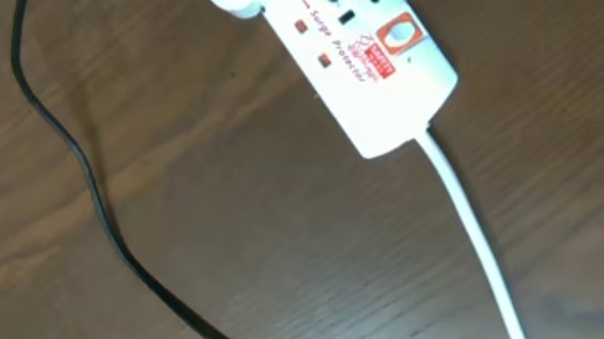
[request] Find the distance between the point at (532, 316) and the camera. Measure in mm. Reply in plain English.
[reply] Seen from the camera, the point at (532, 316) lies at a depth of 331 mm.
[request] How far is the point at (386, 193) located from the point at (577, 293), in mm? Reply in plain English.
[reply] The real-world distance between the point at (386, 193) and the point at (577, 293) is approximately 120 mm.
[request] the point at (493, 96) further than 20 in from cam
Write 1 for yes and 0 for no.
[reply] 0
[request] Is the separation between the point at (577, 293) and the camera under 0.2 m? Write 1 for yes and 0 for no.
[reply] 0
